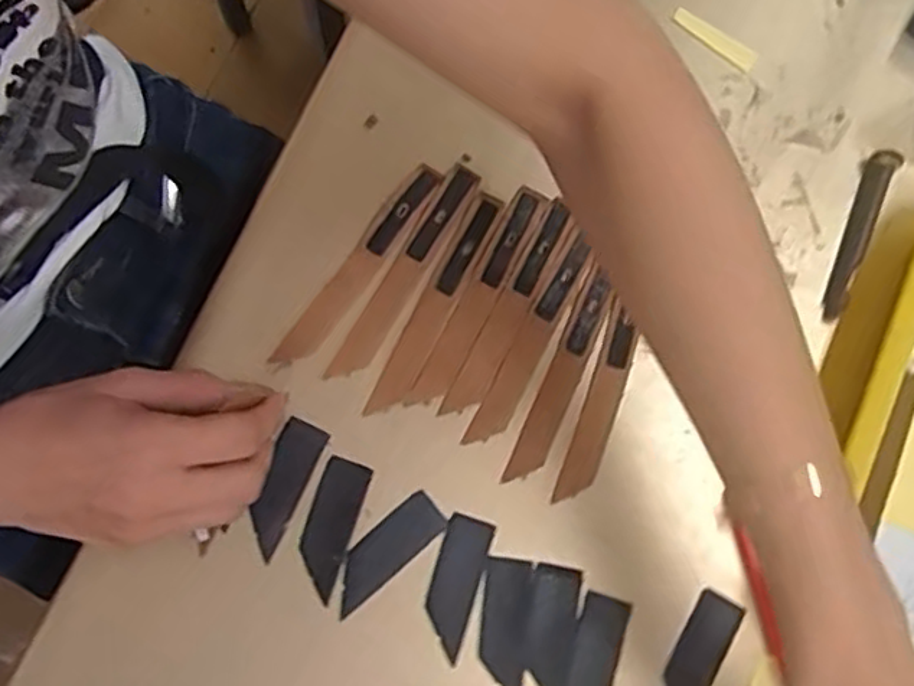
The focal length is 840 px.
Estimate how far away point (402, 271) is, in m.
0.431
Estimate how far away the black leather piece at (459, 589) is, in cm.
40.4
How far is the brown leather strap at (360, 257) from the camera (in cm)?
43.1
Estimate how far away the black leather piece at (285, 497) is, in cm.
41.2
